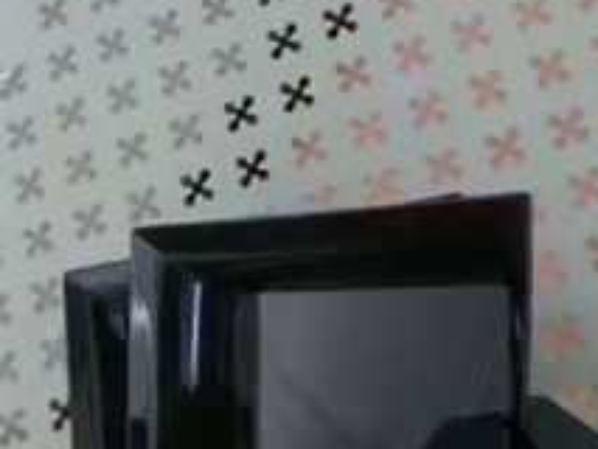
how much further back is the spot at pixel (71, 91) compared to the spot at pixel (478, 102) ~2.9 cm
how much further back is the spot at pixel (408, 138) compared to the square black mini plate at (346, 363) ~3.9 cm
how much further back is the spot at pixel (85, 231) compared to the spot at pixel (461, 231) ~6.7 cm
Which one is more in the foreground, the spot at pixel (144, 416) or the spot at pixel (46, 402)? The spot at pixel (144, 416)
